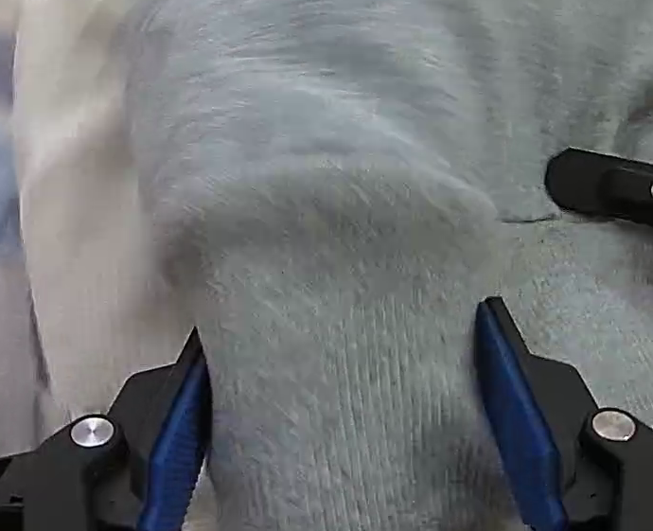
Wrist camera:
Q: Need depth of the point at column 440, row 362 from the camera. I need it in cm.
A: 10.8cm.
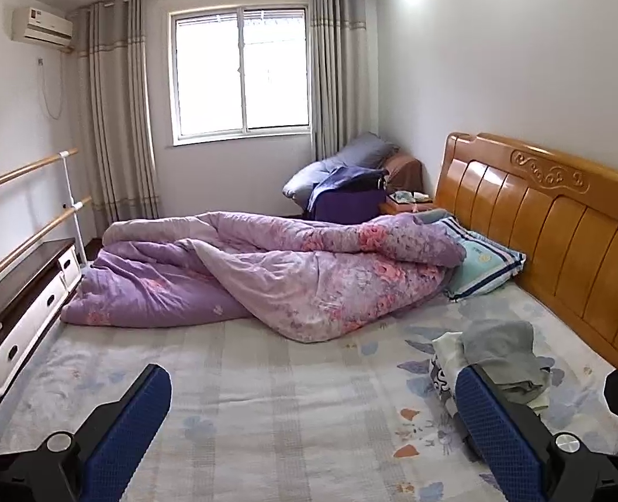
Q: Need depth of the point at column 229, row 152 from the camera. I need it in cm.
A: 340.7cm.
